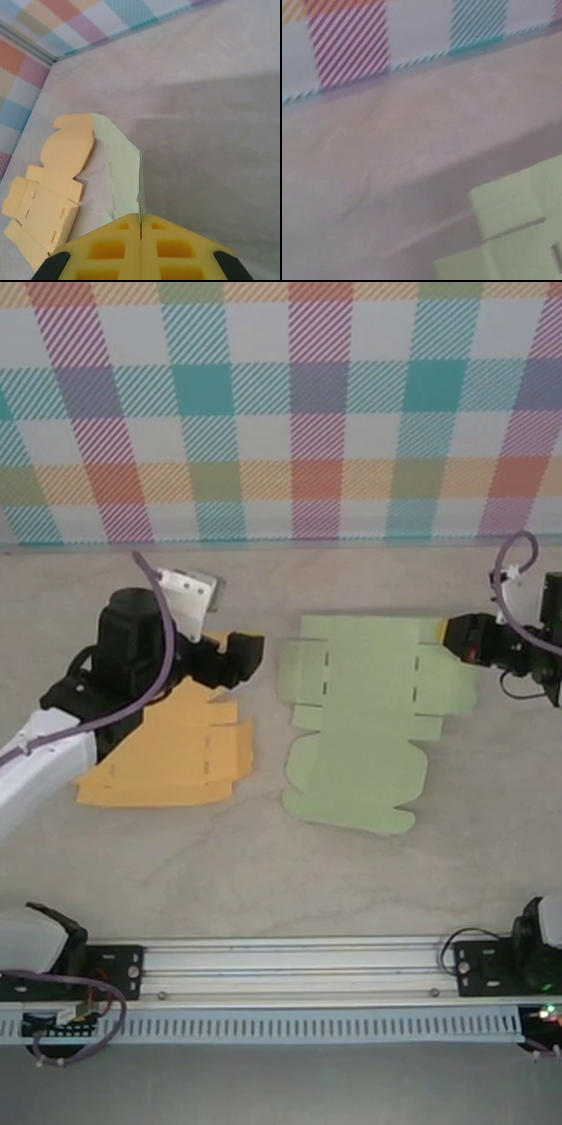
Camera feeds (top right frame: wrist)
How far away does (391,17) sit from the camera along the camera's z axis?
1.735ft

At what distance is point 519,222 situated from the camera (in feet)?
0.96

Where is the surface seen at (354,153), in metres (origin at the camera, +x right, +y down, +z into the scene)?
(-0.066, 0.014, 0.459)

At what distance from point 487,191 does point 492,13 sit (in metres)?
0.36

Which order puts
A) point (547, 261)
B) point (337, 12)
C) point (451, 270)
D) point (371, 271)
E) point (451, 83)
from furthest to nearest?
1. point (451, 83)
2. point (337, 12)
3. point (371, 271)
4. point (451, 270)
5. point (547, 261)

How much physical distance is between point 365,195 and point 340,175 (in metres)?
0.03

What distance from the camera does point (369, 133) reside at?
0.48 meters

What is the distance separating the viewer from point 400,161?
17.81 inches

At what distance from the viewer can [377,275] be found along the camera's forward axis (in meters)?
0.36

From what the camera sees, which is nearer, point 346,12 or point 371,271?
point 371,271

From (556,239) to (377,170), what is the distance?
0.21 m

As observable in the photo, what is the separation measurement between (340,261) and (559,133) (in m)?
0.27

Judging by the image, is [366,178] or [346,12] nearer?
[366,178]

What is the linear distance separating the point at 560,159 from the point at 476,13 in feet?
1.13

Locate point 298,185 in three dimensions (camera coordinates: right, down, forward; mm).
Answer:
(-113, 43, 430)

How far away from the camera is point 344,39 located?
518 mm

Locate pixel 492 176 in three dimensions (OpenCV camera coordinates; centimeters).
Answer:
(7.0, 3.6, 44.0)

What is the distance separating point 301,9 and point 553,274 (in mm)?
354

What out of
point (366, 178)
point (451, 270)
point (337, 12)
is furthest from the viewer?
point (337, 12)

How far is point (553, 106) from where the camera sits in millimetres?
515

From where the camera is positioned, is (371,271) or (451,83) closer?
(371,271)

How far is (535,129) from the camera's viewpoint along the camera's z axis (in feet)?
1.60

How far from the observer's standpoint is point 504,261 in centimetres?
29.5
